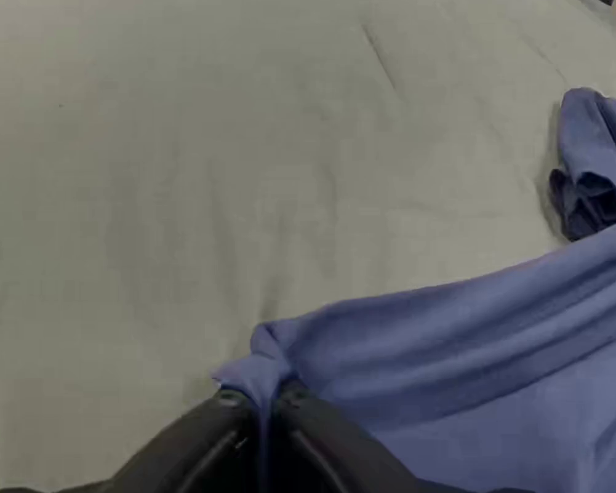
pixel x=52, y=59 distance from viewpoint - 204 mm
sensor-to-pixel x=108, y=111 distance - 176 mm
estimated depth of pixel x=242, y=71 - 203 mm
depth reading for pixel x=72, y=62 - 201 mm
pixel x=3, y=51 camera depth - 213 mm
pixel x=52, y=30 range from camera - 229 mm
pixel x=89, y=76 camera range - 193 mm
